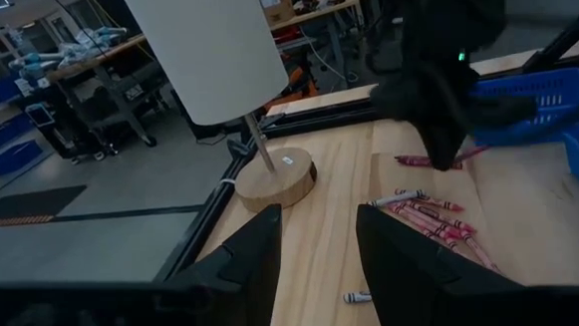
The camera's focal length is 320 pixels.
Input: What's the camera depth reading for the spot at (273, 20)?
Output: Approximately 2.59 m.
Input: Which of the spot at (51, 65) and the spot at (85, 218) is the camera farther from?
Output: The spot at (51, 65).
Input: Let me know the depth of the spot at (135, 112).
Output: Approximately 3.61 m.
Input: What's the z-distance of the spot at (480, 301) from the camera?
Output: Approximately 0.05 m.
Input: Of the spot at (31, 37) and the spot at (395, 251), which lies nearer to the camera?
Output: The spot at (395, 251).
